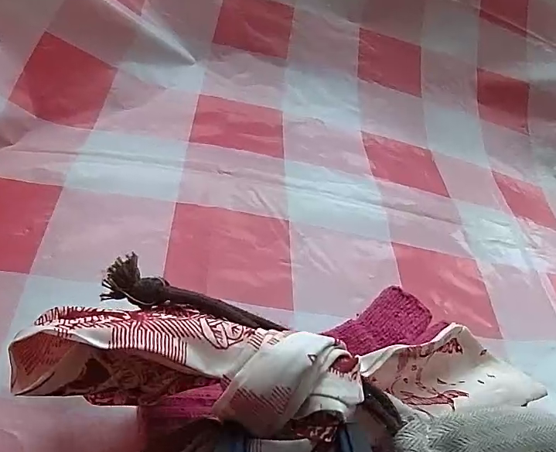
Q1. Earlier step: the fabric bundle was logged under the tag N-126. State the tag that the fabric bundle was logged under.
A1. N-126

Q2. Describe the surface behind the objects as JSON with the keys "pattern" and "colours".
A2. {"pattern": "checked", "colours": ["red", "pink", "white"]}

Q3. camera to the knotted red-and-white printed scarf located at (283, 379) longer than camera to the red-and-white checked plastic tablecloth located at (218, 83)?
A3. Nope.

Q4. What's the distance between the knotted red-and-white printed scarf located at (283, 379) and the spot at (480, 249)? Give it in cm. Number only.
A4. 19.9

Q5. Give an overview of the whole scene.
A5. A bundle of fabric items is gathered at the bottom of the view, including a white cloth with red print tied in a knot, a dark cord, a magenta knitted piece and a grey textured fabric. Behind them is a shiny sheet with a red, pink and white check.

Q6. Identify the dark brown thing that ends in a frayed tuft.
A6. It is a dark brown cord with a knot near its frayed end.

Q7. Is the spot at (22, 141) nearer the camera than the spot at (492, 172) is?
A7. Yep.

Q8. Which object, the spot at (123, 437) or the spot at (480, 249), has more distance to the camera?
A8. spot at (480, 249)

